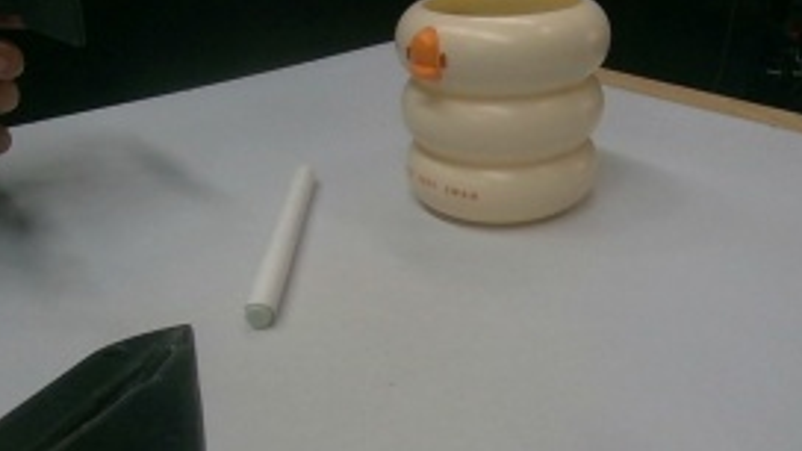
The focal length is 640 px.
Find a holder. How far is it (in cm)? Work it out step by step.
Pixel: (502, 98)
Endpoints: (405, 106), (602, 106)
Size in the image = 602 - 405 = 197 px
Physical size: about 9.6 cm
Distance = focal length * physical size / size in the image = 640 * 9.6 / 197 = 31.2 cm
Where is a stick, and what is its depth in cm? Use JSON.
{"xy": [281, 243], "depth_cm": 31.1}
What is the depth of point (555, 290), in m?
0.281
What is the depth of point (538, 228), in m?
0.329
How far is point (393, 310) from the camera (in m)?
0.274
